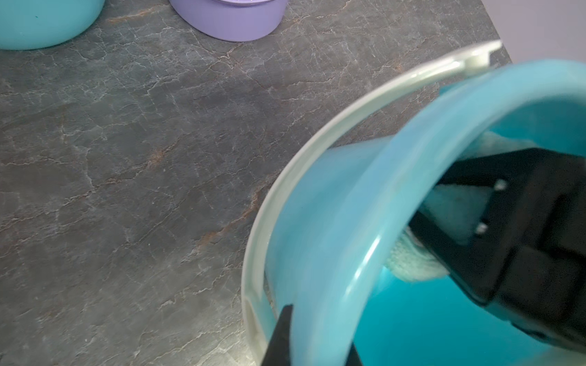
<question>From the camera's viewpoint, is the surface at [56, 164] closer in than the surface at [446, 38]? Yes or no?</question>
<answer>yes</answer>
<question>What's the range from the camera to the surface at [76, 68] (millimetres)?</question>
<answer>265 millimeters</answer>
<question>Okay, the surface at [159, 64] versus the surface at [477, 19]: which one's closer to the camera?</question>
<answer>the surface at [159, 64]</answer>
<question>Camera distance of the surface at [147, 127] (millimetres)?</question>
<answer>268 millimeters</answer>
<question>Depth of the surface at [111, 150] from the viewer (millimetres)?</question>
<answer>254 millimeters</answer>
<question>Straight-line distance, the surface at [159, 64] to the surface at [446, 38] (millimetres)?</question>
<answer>496 millimeters</answer>
